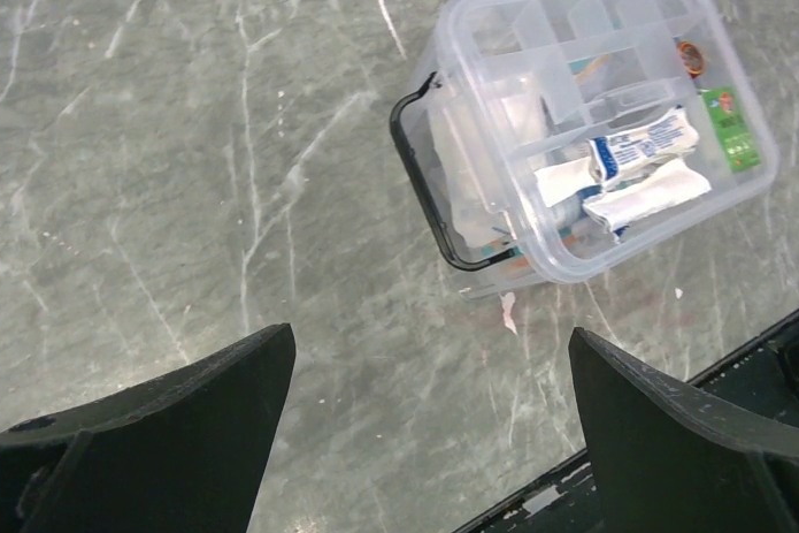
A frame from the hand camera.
tool tip to the handle at (439, 227) (cm) = 14.9
